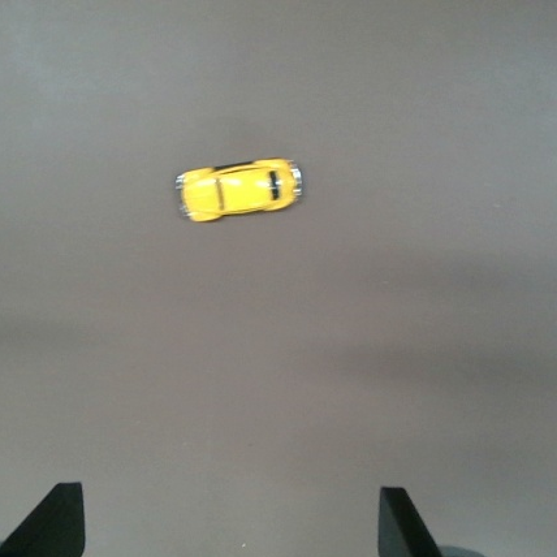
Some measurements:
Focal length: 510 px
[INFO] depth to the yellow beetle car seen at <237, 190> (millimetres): 451
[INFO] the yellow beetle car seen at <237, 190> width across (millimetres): 46
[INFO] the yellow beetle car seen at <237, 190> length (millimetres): 112
